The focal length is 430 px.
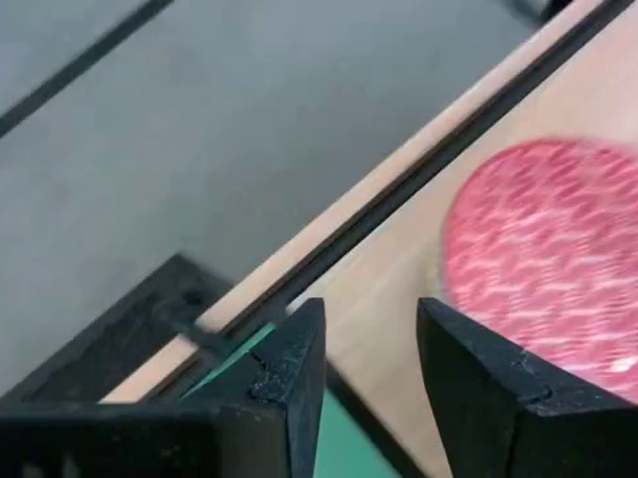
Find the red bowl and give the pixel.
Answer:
(594,266)

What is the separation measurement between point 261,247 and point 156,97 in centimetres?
56.4

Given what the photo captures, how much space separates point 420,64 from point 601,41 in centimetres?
101.3

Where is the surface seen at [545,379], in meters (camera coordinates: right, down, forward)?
(0.034, 0.021, 0.064)

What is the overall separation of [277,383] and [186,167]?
121.2cm

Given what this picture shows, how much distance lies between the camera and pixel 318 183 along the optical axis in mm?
1154

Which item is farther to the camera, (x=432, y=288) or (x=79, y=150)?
(x=79, y=150)

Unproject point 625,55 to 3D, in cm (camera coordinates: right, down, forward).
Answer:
(20.9, -12.5, 28.4)

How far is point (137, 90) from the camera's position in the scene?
128.3 centimetres

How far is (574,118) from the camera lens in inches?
10.85

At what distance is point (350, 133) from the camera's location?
46.68 inches

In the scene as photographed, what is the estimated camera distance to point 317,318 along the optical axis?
0.092 m

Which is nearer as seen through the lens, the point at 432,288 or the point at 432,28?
the point at 432,288

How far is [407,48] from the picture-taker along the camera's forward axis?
1247 mm

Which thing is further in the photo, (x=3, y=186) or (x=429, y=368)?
(x=3, y=186)

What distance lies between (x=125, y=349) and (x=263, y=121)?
0.793 m

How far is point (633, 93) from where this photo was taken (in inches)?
10.88

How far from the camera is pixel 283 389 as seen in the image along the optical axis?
0.062m
